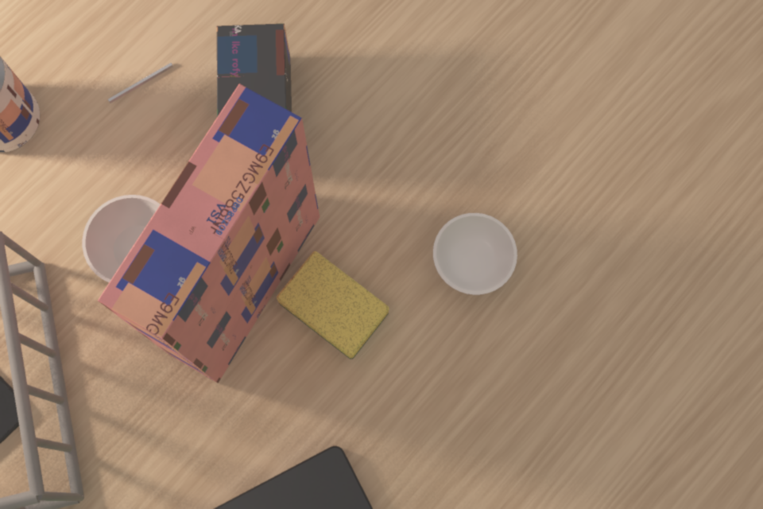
<question>How much distance separates the camera from the spot at (650,375) (millimeters)? Leave out the unit.</question>
<answer>973</answer>
<question>Give the depth of the sponge at (333,305) relative to the camera. Measure in millimeters. Leave out the unit.</question>
<answer>962</answer>
<question>What depth would a depth sensor at the camera report for the bowl at (474,254) (millimeters)? Leave out the unit.</question>
<answer>996</answer>
<question>Compute the depth of the spot at (1,71) in camera coordinates. Measure in millimeters. Leave out the unit.</question>
<answer>926</answer>
<question>Find the distance between the box at (221,236) and the camera. Measure in millimeters. Leave out the unit.</question>
<answer>728</answer>
